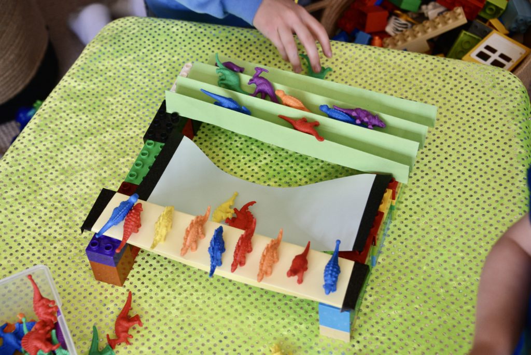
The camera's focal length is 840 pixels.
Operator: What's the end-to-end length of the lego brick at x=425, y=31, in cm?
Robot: about 13.1 cm
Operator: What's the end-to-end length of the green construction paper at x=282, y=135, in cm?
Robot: about 27.1 cm
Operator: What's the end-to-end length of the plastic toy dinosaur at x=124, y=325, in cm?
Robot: about 5.7 cm
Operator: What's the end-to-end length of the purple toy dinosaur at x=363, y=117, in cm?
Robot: about 5.8 cm
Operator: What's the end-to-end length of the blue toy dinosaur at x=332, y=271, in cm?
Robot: about 5.1 cm
